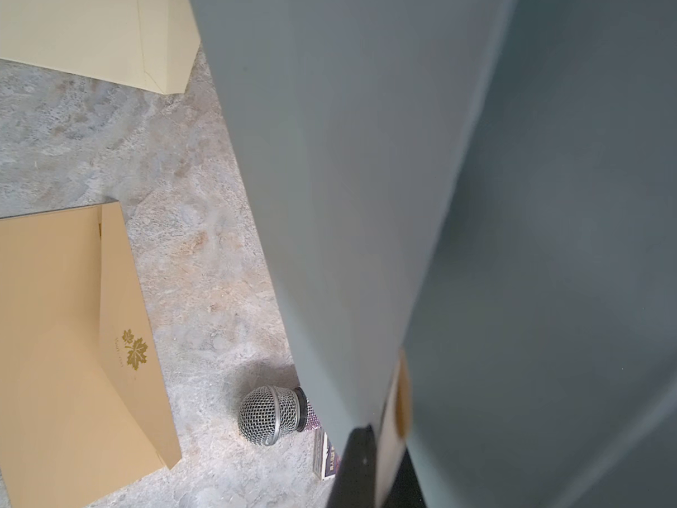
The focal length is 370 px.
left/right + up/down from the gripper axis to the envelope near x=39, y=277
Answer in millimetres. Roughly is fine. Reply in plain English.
The in-plane displacement from the gripper axis to the envelope near x=39, y=277 amounts to 255 mm left and 67 mm down.
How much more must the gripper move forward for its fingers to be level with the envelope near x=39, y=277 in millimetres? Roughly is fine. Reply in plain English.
In the pointing direction, the distance still to close between the jaws and the envelope near x=39, y=277 is 173 mm.
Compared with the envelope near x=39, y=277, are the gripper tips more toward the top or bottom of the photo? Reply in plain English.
The gripper tips are nearer the bottom of the photo than the envelope near x=39, y=277.
